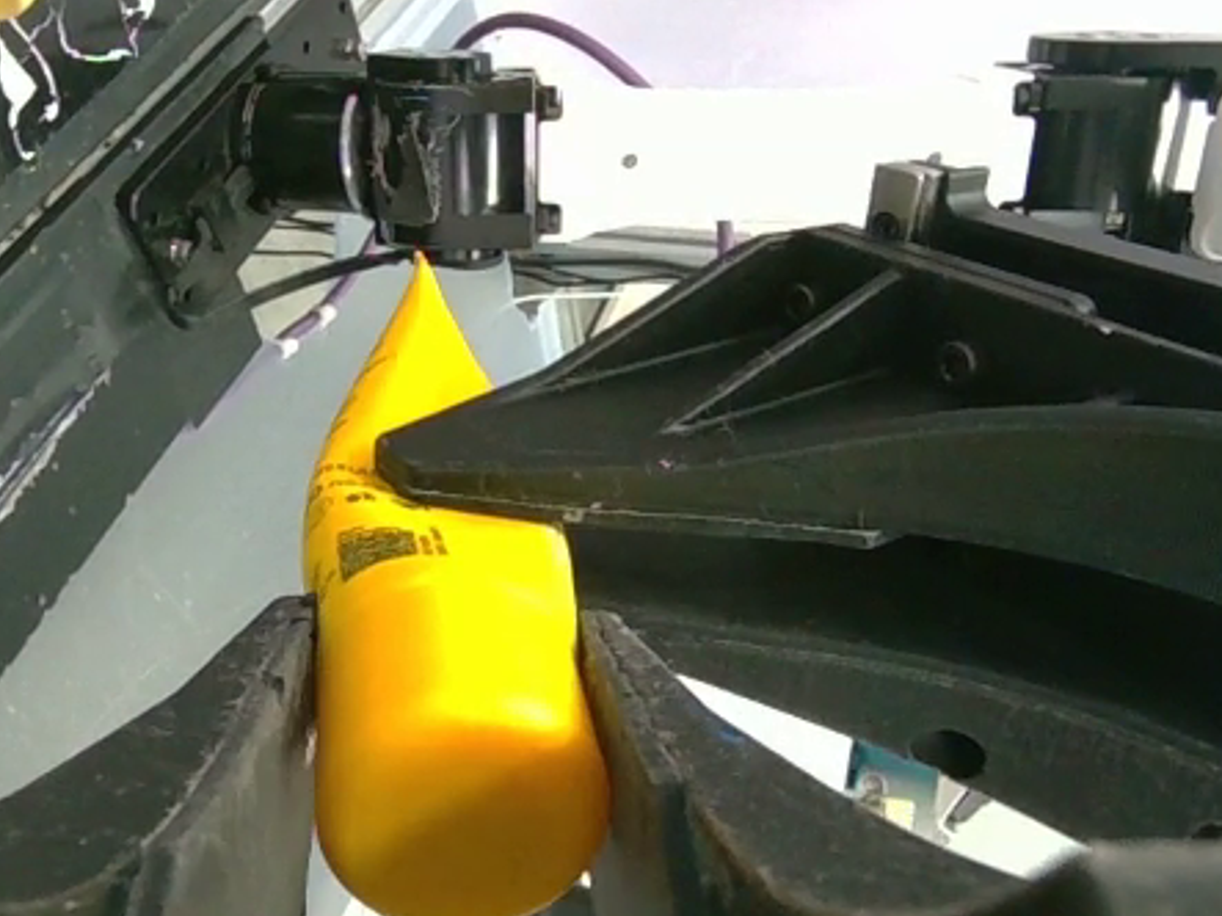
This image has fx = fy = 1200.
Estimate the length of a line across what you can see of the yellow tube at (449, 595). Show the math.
True size ≈ 3.1 cm
Edge pixels: (318, 618), (570, 575)
Size in pixels = sqrt((570 - 318)^2 + (618 - 575)^2) = 256 px
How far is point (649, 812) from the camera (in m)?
0.09
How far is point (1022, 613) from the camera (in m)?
0.16
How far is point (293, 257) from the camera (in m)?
0.60
